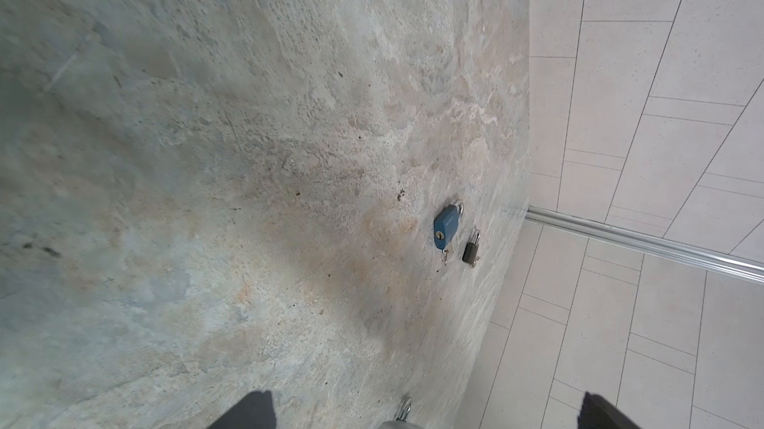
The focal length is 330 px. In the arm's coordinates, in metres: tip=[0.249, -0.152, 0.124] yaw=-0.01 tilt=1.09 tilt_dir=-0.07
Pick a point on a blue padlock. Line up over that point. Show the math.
Blue padlock: pixel (445, 223)
Spot straight below the gripper: (175, 278)
Gap right in the picture ≈ 0.239 m
Gap up in the picture ≈ -0.097 m, after correcting for the viewing angle (in raw pixels, the point is above the landing spot)
Picture right, in the arm's axes = (cos(yaw), sin(yaw)) = (cos(-0.01), sin(-0.01)) = (1.000, -0.010)
Picture up, in the arm's axes = (-sin(yaw), cos(yaw)) = (0.010, 1.000)
Move = gap right × picture right + gap up × picture up = 0.239 × (1.000, -0.010) + (-0.097) × (0.010, 1.000) = (0.238, -0.099) m
Goal = tip + move = (0.249, -0.152) + (0.238, -0.099) = (0.487, -0.251) m
Length of the move = √(0.238² + (-0.099)²) = 0.258 m
Lined up already (within 0.02 m)? 0.258 ≥ 0.02, so no
